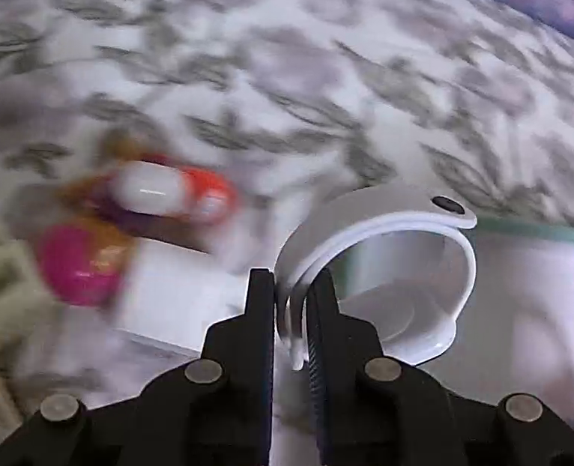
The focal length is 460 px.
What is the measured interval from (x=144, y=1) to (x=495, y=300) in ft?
0.942

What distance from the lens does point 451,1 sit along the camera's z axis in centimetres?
33.1

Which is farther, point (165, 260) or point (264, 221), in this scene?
point (264, 221)

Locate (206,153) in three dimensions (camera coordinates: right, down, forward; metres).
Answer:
(-0.043, -0.042, 0.238)

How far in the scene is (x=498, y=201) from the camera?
268 millimetres

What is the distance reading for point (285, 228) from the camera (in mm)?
233

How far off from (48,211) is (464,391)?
23.0 centimetres

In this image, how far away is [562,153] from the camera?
0.297 meters

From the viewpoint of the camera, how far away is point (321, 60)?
0.266 meters

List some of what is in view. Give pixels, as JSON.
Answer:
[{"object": "white band", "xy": [379, 279]}]

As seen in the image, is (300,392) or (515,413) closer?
(515,413)

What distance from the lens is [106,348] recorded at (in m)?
0.194

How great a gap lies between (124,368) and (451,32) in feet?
1.037

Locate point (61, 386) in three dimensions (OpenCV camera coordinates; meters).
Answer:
(-0.100, 0.073, 0.184)

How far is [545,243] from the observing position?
247 millimetres

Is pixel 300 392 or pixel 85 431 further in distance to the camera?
pixel 300 392

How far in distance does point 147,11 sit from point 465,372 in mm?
287

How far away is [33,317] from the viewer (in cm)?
18.1
